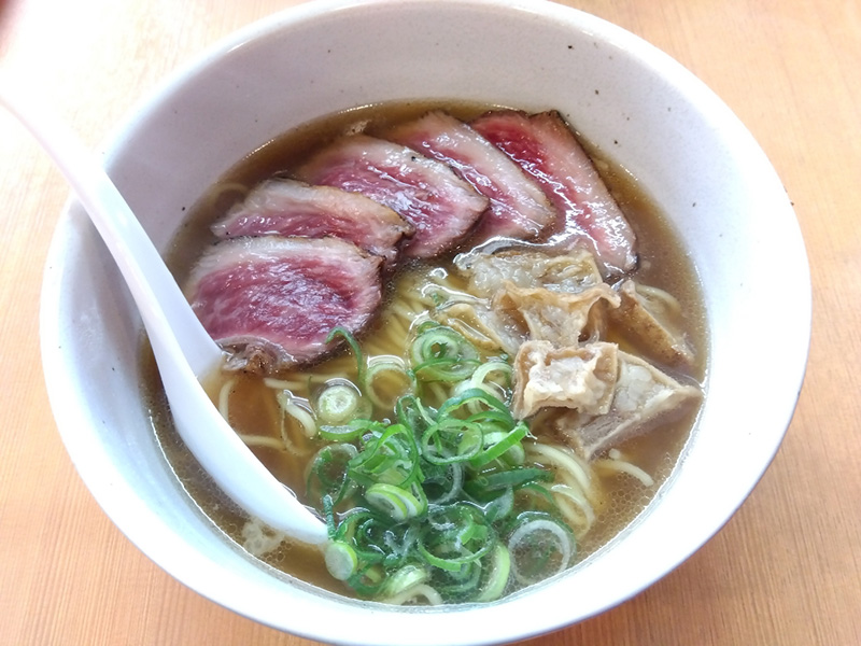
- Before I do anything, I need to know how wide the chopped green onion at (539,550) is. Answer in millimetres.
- about 17 millimetres
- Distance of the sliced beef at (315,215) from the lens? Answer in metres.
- about 0.284 metres
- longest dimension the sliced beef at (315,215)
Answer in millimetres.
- about 51 millimetres
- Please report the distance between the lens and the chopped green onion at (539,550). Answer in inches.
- about 9.2 inches
